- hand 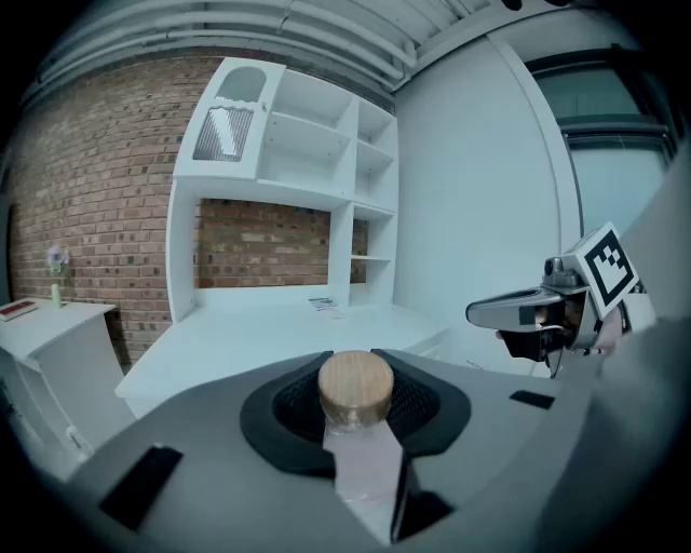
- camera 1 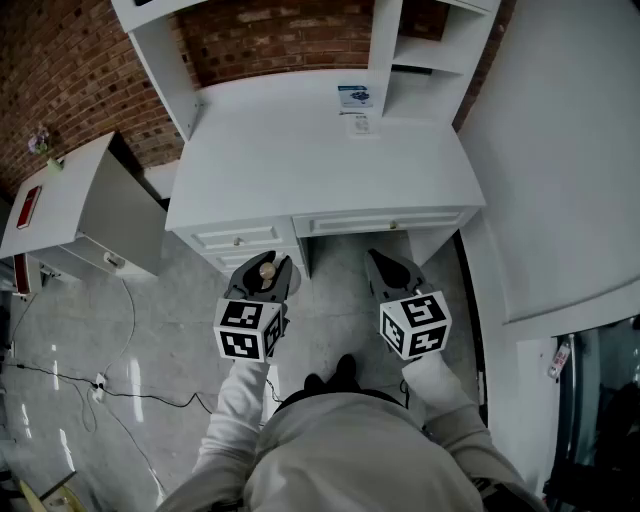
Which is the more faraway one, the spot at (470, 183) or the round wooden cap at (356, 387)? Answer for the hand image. The farther one is the spot at (470, 183).
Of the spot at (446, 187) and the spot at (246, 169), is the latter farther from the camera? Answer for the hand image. no
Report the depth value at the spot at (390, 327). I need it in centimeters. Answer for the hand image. Around 59.1 cm.
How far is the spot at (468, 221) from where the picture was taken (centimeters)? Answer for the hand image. I'd estimate 58.1 cm.
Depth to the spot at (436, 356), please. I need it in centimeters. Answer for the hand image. Somewhere near 58.5 cm.
